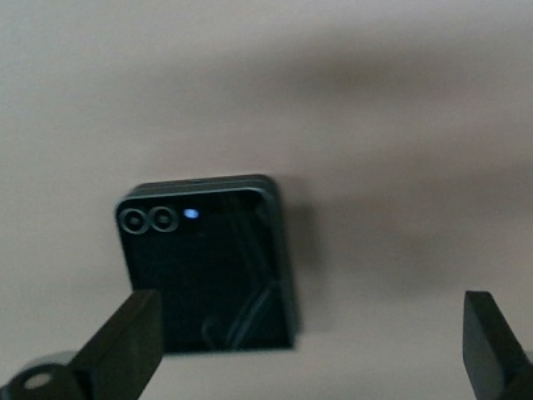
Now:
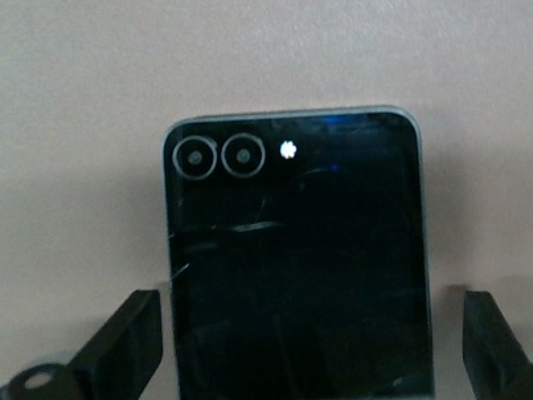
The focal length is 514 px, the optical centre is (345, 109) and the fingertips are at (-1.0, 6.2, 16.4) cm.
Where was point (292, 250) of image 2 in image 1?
[201, 271]
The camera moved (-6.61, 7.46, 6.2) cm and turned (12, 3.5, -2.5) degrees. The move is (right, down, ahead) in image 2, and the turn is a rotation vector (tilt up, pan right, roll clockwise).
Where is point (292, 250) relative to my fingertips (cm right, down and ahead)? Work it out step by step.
Match in image 1: (201, 271)
Lens distortion: small
With the camera's turn undone = (201, 271) rotated by (-12, -3.5, 2.5) degrees = (140, 397)
Shift in x = 140 - 292 = -152 px
Pixels from centre = 140 - 345 = -205 px
Depth = (focal length × move right - pixels from centre × move ahead) / shift = (514 × (-6.61) - (-205) × 6.2) / (-152) = (-3397.54 - (-1271)) / (-152) = -2126.54 / (-152) = 14.0 cm
Right of the camera = (x - centre x) × depth / focal length = (292 - 345) × 14.0 / 514 = -1.4 cm
Down from the camera = (y - centre y) × depth / focal length = (250 - 109) × 14.0 / 514 = 3.8 cm
Offset = (right, down, depth) - fingertips = (-1.4, 3.8, 14.0) - (-1.0, 6.2, 16.4) = (-0.4, -2.4, -2.4) cm
Between the fingers? no
